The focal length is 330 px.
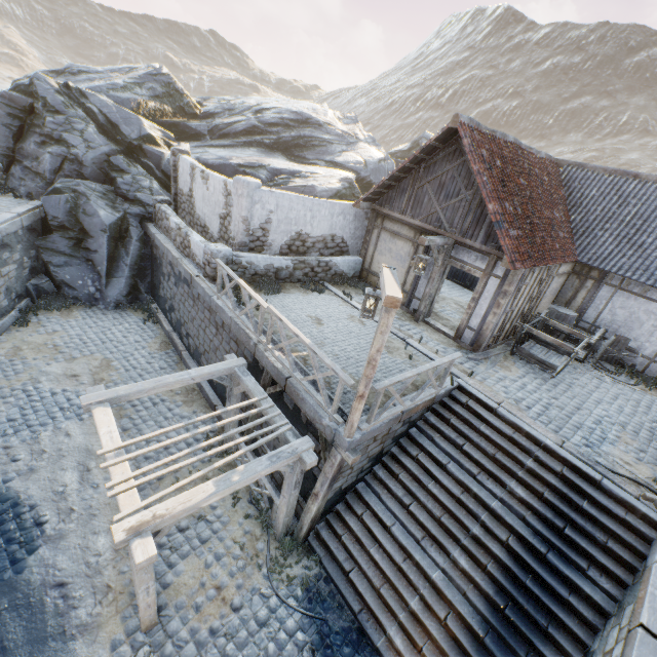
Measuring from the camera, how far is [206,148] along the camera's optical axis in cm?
2050

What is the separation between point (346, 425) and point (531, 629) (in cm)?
473

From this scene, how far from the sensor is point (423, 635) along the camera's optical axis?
240 inches

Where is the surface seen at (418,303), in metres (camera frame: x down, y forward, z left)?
(-0.89, 11.64, -3.18)

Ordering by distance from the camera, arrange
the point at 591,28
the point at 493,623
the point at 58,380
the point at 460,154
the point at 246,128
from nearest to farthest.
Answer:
the point at 493,623
the point at 460,154
the point at 58,380
the point at 246,128
the point at 591,28

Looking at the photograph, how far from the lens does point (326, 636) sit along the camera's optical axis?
6.24m

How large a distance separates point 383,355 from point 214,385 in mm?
5544

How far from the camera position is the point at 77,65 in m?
20.6

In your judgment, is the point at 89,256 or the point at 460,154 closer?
the point at 460,154

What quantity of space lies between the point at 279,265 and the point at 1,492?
9.12 metres

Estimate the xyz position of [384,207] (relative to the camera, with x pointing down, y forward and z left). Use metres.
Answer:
(-4.31, 11.73, -2.00)

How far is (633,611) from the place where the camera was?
4.85 meters

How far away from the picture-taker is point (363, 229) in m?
13.1

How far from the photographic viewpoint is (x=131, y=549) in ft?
13.9

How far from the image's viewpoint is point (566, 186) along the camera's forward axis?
509 inches

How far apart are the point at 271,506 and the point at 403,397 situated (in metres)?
4.25

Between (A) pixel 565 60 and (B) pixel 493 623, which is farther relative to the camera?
(A) pixel 565 60

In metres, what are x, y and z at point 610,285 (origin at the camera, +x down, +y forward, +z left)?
(-1.51, 11.65, -9.99)

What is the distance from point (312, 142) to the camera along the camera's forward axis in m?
23.1

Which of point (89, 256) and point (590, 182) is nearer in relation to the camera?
point (590, 182)

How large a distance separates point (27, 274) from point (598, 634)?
1940 cm

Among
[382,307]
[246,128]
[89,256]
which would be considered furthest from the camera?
[246,128]

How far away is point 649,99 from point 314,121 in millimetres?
91714
